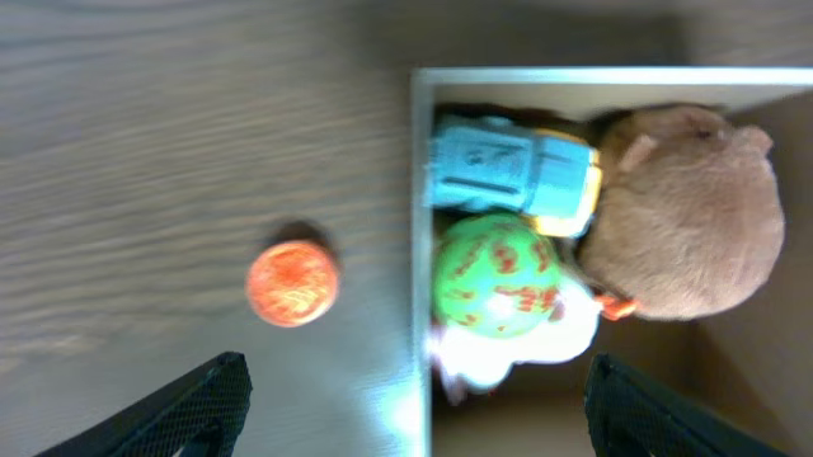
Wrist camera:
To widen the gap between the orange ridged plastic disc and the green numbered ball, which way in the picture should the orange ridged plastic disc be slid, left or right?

left

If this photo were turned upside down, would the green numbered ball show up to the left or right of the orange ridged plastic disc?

left

